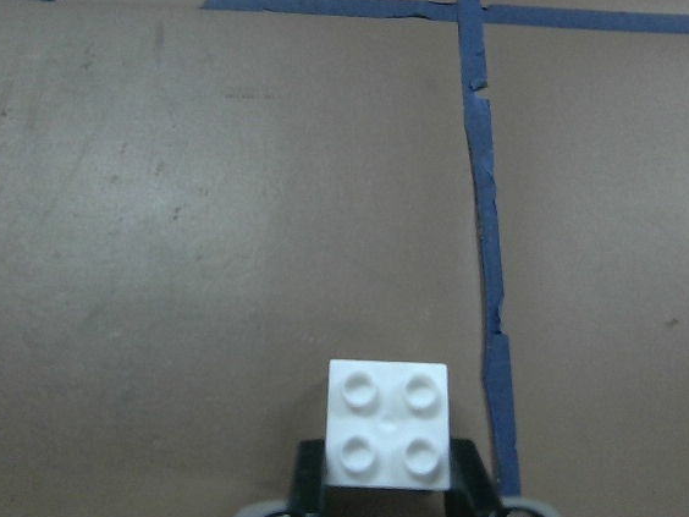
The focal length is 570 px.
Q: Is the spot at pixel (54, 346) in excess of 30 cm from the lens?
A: No
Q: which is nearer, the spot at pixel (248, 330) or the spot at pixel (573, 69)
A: The spot at pixel (248, 330)
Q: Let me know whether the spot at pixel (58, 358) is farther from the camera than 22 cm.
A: No
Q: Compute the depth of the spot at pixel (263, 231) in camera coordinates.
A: 19.1 cm
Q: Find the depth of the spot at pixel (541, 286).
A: 18.8 cm
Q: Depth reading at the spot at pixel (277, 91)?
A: 21.3 cm
